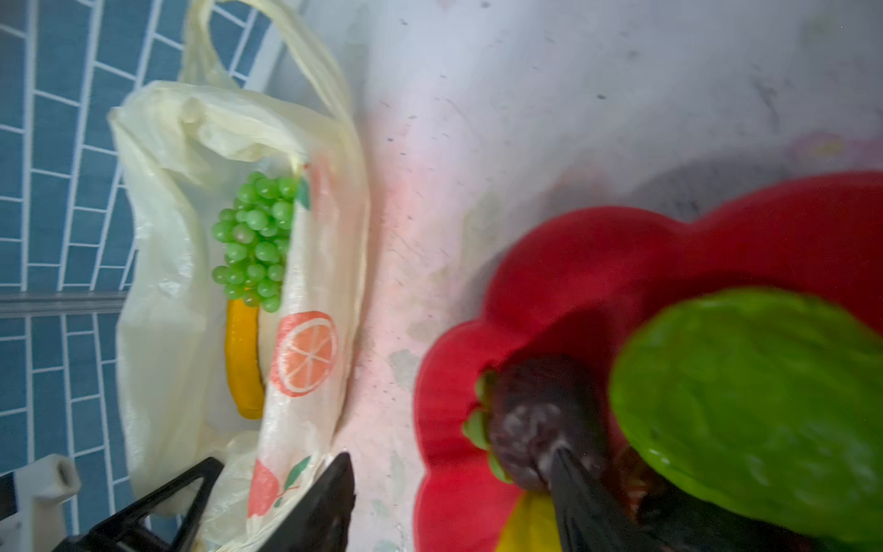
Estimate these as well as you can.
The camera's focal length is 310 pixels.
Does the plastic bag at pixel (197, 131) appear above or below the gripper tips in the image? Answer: In the image, the plastic bag at pixel (197, 131) is above the gripper tips.
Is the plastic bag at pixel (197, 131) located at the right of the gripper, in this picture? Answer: no
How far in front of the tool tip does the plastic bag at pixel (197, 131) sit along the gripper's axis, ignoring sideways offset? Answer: Estimated 19.4 cm.
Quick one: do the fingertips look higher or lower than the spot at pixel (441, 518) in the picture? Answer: The fingertips are higher in the picture.
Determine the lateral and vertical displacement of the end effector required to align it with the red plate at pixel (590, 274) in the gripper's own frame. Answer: Move 6.5 cm to the right and 2.9 cm up.
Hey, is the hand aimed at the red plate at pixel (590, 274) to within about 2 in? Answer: no
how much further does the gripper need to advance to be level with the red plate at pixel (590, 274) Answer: About 6.5 cm.
